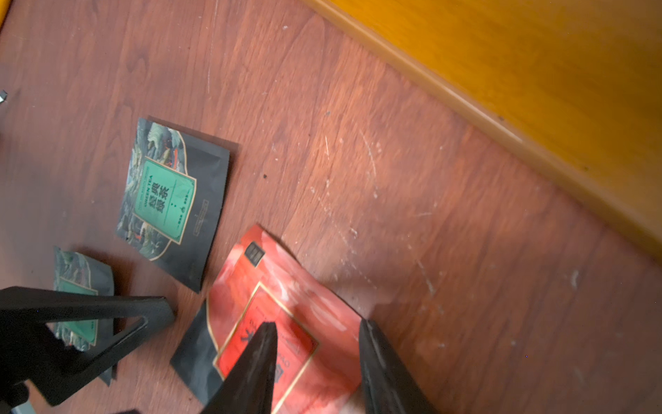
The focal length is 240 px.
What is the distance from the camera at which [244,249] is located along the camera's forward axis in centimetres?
12.1

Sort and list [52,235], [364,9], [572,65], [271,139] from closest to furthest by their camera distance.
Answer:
[572,65]
[364,9]
[271,139]
[52,235]

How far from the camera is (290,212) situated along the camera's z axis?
0.370ft

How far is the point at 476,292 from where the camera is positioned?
0.087 metres

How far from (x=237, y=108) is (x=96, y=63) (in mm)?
154

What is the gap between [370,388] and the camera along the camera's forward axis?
0.286ft

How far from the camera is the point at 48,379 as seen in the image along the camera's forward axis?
0.119m

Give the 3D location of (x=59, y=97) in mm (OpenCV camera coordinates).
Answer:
(-238, -90, 193)

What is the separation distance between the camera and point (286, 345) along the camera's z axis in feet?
0.368

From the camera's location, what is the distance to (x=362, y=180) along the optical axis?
0.101 metres

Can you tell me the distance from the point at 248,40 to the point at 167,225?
0.109 m

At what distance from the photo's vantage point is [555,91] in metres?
0.073

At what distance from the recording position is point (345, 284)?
4.06 inches

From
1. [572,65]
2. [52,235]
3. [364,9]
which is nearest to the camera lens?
[572,65]

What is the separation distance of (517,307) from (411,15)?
102 mm

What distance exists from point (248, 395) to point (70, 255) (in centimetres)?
21.2

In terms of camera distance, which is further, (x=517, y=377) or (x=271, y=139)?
(x=271, y=139)

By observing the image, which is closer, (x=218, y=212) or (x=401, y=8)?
(x=401, y=8)

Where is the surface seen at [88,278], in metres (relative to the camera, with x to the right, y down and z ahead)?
(-0.175, 0.049, 0.162)

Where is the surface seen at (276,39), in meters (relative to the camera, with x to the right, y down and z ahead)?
(-0.028, -0.079, 0.117)

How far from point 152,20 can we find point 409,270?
21.5 cm

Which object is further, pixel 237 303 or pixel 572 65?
pixel 237 303

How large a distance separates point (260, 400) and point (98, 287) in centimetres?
16.9
